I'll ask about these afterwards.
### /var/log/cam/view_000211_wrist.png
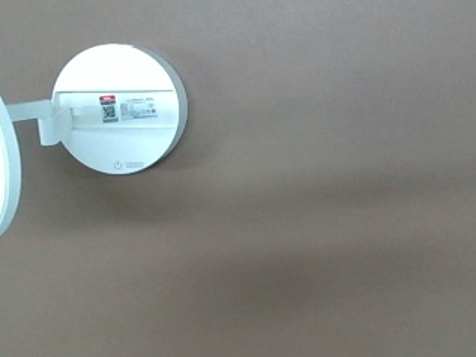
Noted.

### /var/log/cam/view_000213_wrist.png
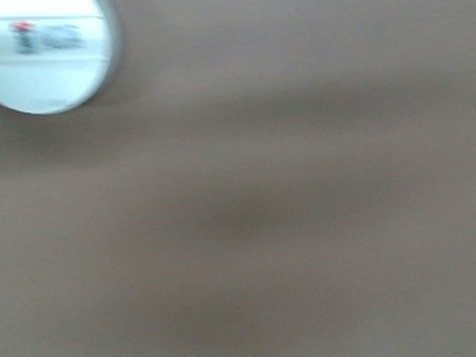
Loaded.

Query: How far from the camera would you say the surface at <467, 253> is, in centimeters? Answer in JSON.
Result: {"answer_cm": 53.2}
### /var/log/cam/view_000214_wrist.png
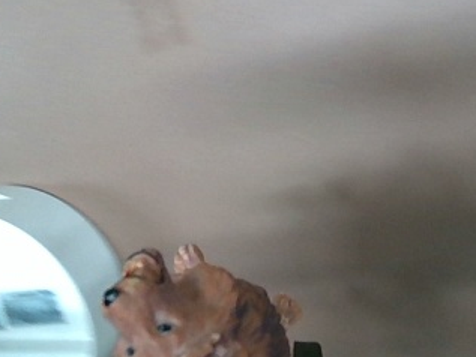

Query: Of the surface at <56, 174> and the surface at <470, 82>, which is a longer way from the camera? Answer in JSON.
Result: {"answer": "surface at <56, 174>"}
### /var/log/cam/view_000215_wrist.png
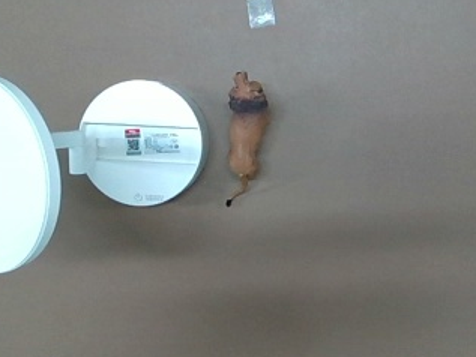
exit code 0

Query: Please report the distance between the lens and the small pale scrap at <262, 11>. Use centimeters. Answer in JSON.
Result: {"answer_cm": 54.8}
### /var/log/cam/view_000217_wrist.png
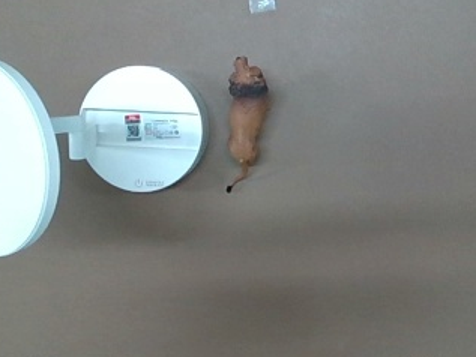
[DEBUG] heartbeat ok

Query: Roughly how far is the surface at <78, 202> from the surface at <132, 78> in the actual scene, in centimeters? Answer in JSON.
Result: {"answer_cm": 14.6}
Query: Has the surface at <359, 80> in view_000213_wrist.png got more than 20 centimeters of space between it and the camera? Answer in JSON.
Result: {"answer": true}
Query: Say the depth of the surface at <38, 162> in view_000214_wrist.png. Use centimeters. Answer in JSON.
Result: {"answer_cm": 29.8}
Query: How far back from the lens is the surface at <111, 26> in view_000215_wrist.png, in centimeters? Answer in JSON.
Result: {"answer_cm": 56.8}
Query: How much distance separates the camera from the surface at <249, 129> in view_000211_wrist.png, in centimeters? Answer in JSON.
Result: {"answer_cm": 55.2}
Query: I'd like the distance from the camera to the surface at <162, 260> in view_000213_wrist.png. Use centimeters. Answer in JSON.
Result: {"answer_cm": 55.3}
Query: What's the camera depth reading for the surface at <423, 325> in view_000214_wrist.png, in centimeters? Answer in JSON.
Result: {"answer_cm": 26.5}
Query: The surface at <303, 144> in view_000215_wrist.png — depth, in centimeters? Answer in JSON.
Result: {"answer_cm": 56.0}
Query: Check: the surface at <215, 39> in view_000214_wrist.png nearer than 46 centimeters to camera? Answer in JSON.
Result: {"answer": true}
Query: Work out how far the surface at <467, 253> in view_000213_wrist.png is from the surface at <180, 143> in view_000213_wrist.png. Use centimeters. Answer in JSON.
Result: {"answer_cm": 28.3}
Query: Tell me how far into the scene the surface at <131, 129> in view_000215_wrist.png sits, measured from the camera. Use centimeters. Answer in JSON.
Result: {"answer_cm": 55.1}
